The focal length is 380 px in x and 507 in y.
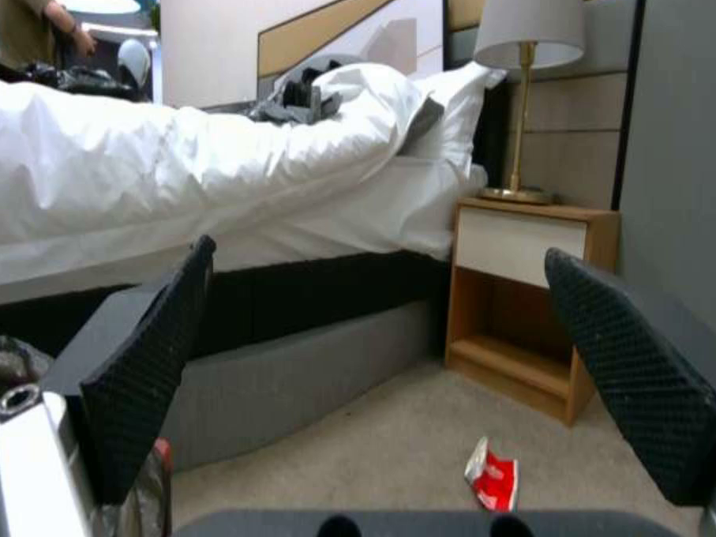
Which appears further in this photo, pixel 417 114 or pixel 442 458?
pixel 417 114

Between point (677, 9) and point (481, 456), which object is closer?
point (481, 456)

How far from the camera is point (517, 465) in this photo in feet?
2.680

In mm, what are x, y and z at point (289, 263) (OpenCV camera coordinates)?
(-153, -9, 860)

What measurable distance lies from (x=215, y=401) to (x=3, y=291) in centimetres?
35.3

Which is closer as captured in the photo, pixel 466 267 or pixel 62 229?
pixel 62 229

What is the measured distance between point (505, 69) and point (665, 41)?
409mm

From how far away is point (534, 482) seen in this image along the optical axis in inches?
30.86

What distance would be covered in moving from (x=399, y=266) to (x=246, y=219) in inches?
20.90

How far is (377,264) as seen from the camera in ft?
3.489

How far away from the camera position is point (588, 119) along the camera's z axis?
117.8 cm

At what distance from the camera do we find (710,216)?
100.7 cm

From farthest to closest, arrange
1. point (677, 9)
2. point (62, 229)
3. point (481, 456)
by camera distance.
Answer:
point (677, 9)
point (481, 456)
point (62, 229)

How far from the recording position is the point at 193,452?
2.431 feet

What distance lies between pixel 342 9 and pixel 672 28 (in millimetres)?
1388

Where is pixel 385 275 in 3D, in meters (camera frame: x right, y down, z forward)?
(0.077, 0.014, 1.093)

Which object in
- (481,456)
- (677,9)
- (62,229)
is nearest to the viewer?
(62,229)

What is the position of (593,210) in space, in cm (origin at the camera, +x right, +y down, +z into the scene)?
(66.1, -12.3, 109.1)

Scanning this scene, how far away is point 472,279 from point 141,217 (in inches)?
39.49

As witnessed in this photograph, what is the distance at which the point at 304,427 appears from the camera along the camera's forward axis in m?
0.879

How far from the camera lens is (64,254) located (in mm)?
537

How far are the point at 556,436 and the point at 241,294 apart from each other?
2.563ft

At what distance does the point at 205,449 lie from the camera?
0.739 m
